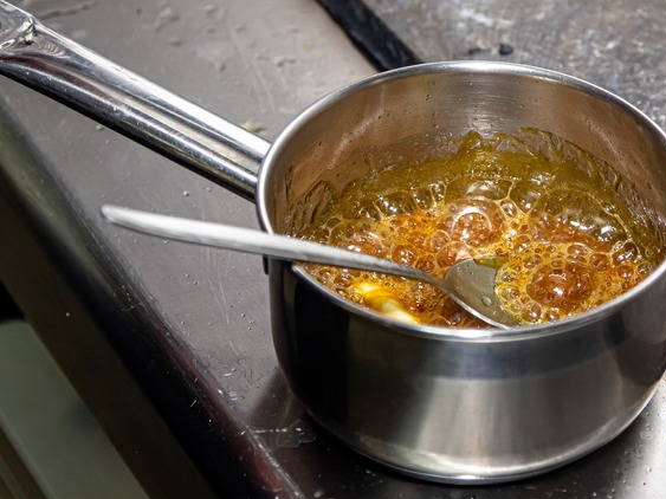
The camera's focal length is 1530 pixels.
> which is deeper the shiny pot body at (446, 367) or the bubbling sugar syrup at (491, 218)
the bubbling sugar syrup
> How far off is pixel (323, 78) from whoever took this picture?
81.0 cm
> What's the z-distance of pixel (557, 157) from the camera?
65.3 cm
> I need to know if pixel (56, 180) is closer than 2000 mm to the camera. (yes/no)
yes
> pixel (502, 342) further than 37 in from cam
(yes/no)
no
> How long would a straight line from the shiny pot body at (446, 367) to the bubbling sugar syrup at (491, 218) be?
14.0 cm
